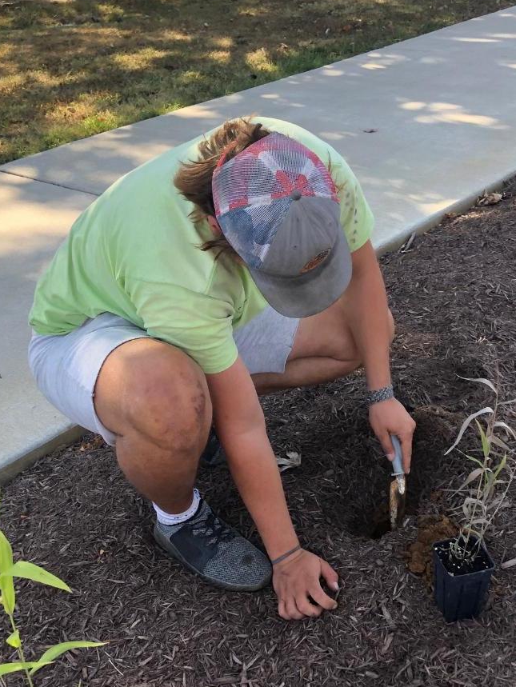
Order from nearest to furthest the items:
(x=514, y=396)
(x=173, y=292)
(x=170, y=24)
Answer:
1. (x=173, y=292)
2. (x=514, y=396)
3. (x=170, y=24)

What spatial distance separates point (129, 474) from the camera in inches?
79.9

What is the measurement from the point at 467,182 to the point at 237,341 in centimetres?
241

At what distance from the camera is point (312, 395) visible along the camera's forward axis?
2866 mm

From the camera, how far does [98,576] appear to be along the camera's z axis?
2247 mm

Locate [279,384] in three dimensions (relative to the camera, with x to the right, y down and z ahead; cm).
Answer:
(6, 12, 252)

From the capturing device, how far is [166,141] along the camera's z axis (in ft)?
16.7

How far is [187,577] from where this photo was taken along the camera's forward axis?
7.27 ft

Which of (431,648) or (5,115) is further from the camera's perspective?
(5,115)

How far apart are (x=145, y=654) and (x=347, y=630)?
0.47m

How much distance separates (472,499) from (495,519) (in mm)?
383

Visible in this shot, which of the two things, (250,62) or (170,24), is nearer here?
(250,62)

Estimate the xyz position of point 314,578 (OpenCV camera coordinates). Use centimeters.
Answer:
(13, 56, 202)

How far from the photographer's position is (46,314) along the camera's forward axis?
221cm

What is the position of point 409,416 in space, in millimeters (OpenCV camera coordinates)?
(405, 195, 2274)

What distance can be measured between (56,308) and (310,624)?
3.27 feet

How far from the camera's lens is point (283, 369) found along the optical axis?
97.0 inches

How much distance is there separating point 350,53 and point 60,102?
245 cm

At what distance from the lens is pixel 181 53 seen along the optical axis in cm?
738

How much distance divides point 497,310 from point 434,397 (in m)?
0.64

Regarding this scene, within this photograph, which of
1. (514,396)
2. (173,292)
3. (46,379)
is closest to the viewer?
(173,292)

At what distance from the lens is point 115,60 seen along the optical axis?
289 inches

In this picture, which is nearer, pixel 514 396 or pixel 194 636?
pixel 194 636
